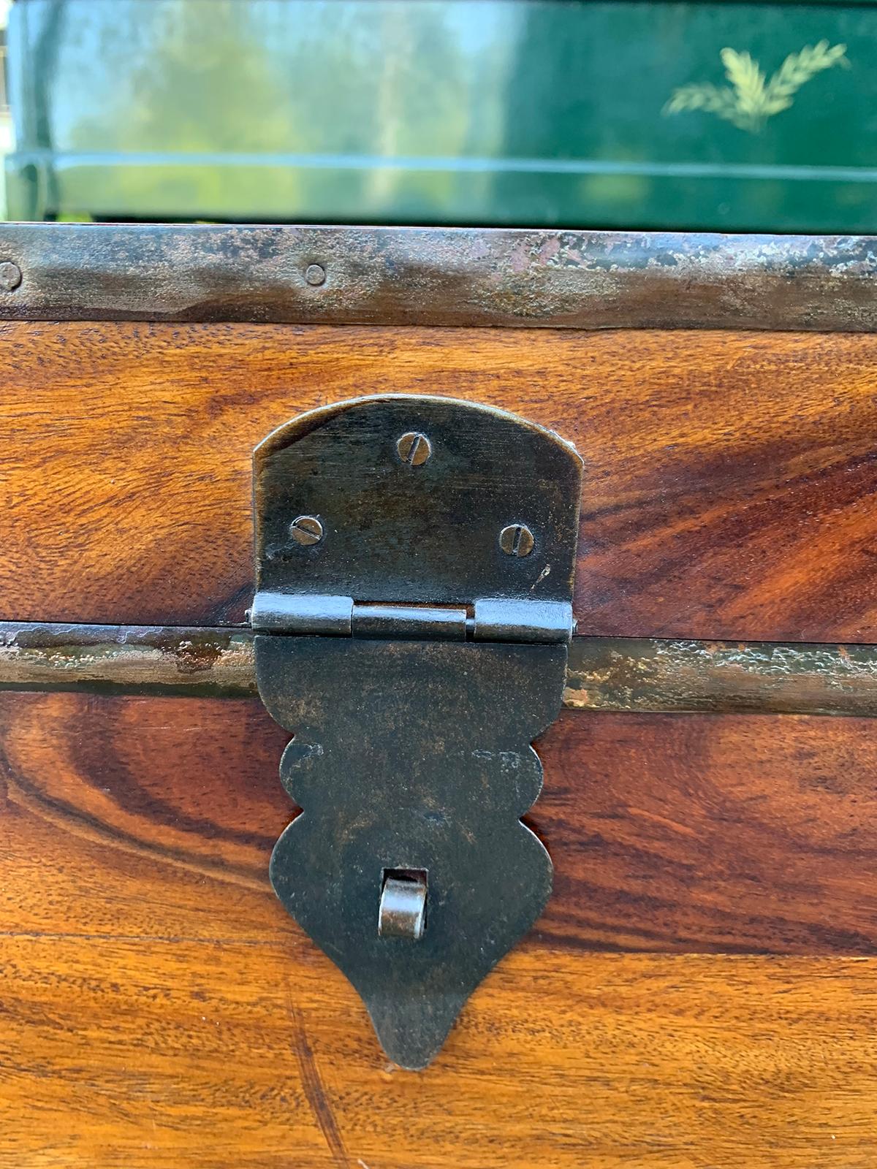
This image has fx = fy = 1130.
grip width for the hasp latch plate	2.2 inches
estimated 3D distance, the hasp latch plate at (411, 685) to the hinge barrel at (414, 619)	0.5 inches
length estimate for the hasp latch plate	5.0 inches
the hinge barrel depth (from camera)	8.2 inches
